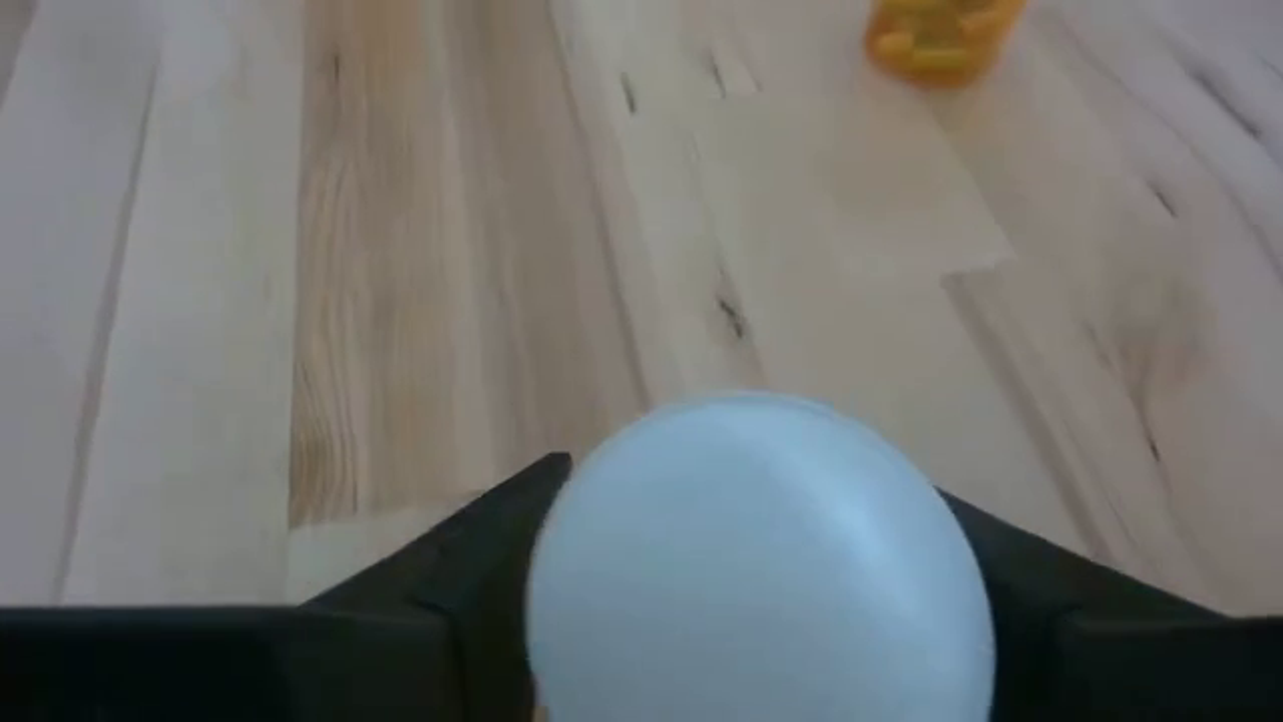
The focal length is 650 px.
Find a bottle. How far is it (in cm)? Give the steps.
Location: (933, 39)
Opposite edges: (867, 44), (1001, 44)
Apparent size = 1001 − 867 = 134 px
Physical size ≈ 3.6 cm
Distance = focal length × physical size / apparent size = 650 × 3.6 / 134 = 17.5 cm
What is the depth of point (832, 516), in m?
0.061
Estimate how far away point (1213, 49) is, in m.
0.190
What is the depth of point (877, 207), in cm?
16.7
